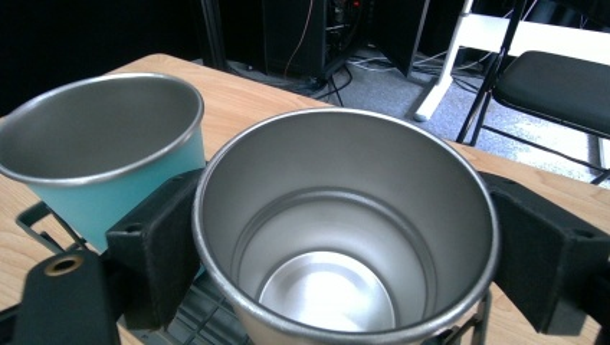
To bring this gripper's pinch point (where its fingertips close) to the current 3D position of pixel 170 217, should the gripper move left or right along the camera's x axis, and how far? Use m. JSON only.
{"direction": "left", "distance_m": 0.038}

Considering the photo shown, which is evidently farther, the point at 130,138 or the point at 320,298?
the point at 130,138

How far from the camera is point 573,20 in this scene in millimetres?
1465

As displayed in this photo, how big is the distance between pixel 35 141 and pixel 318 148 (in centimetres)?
13.4

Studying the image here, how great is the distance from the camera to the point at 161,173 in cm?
13.0

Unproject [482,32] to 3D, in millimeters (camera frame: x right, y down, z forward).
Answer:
(879, -691, 1531)

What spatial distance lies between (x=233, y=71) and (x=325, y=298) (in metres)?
1.775

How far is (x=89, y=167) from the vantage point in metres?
0.172

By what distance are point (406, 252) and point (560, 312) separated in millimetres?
51

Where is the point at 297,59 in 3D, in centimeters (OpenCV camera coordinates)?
(-3.8, -57.2, 158.7)

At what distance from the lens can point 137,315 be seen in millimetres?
65

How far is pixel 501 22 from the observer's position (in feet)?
4.831

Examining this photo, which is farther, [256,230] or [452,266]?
[256,230]

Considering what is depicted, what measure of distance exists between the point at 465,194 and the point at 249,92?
0.431 meters

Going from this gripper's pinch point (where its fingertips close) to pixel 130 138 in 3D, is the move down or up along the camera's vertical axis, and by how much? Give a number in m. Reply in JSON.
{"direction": "up", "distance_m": 0.026}

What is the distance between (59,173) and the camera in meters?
0.154

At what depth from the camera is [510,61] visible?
172.4cm

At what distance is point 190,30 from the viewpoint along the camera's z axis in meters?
1.419

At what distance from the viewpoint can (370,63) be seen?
1995mm

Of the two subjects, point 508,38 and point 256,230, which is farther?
point 508,38

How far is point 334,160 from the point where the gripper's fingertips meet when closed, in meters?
0.011

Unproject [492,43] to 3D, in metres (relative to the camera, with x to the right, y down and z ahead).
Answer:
(0.932, -0.636, 1.536)

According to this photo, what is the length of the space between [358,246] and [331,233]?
12mm

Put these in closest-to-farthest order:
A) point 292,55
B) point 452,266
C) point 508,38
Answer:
point 452,266, point 508,38, point 292,55

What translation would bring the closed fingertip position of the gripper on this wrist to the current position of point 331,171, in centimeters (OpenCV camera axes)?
(0.1, -0.7, 0.5)

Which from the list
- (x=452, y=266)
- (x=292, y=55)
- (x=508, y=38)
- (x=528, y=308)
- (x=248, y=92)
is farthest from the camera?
(x=292, y=55)

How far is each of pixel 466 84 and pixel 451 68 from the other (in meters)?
0.202
